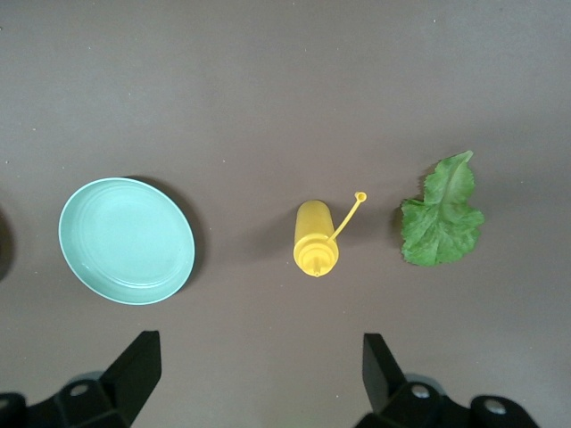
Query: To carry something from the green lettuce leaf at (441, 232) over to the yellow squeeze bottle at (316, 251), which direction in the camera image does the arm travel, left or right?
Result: left
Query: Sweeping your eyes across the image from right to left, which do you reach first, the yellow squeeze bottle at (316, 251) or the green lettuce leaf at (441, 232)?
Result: the green lettuce leaf
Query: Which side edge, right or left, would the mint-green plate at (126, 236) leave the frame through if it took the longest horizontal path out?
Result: right
